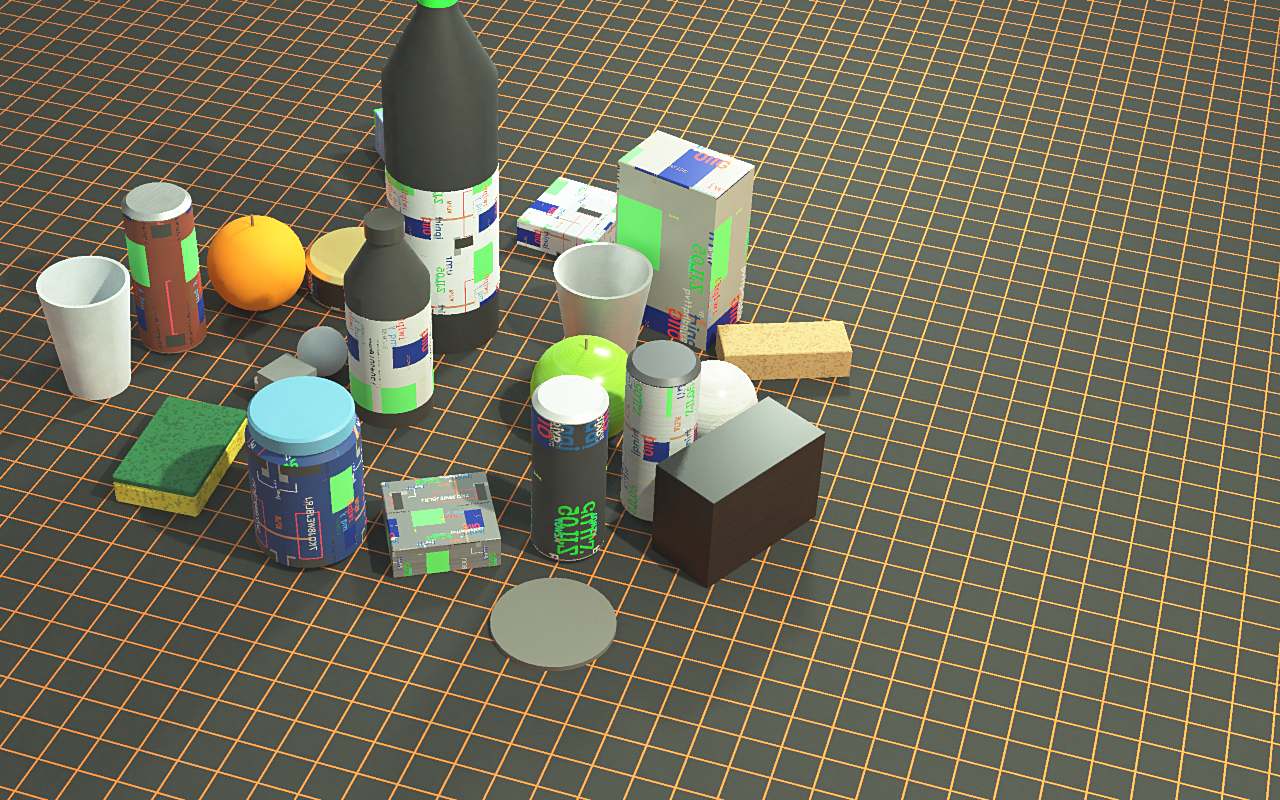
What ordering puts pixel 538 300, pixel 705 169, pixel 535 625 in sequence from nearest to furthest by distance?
pixel 535 625 < pixel 705 169 < pixel 538 300

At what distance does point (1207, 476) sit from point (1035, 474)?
0.133 metres

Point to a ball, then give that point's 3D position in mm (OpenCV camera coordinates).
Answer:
(323, 350), at (-247, -39, 1572)

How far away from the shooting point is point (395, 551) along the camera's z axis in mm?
1405

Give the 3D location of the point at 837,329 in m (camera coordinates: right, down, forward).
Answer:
(0.160, -0.057, 1.630)

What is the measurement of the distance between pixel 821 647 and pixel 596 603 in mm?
159

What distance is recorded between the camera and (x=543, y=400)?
1370 mm

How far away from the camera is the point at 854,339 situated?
1665 mm

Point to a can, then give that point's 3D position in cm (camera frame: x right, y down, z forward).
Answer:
[569,467], at (-4.8, 4.6, 138.1)

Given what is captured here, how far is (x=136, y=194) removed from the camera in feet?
5.088

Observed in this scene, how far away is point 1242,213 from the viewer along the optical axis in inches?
72.42

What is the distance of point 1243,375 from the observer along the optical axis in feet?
5.400

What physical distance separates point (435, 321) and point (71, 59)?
0.608 m

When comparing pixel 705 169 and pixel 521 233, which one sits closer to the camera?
pixel 705 169

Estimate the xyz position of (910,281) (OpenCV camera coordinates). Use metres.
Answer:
(0.233, -0.102, 1.734)

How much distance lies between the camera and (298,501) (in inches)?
54.28

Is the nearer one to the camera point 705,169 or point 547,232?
point 705,169

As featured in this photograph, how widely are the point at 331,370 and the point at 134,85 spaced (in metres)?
0.520

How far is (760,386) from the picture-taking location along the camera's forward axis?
1610mm
